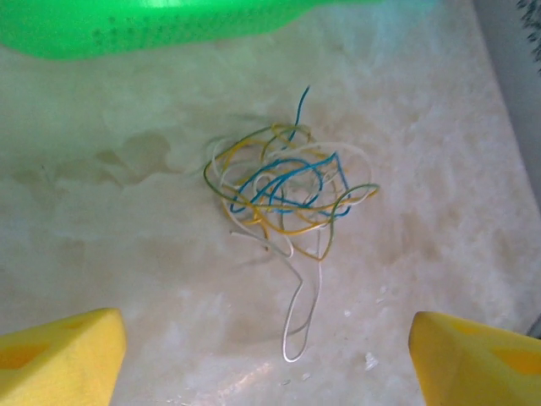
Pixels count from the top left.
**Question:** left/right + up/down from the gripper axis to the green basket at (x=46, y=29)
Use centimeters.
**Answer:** 8.6cm left / 7.7cm up

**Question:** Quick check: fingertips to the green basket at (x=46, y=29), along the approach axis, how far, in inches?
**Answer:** About 3.0in

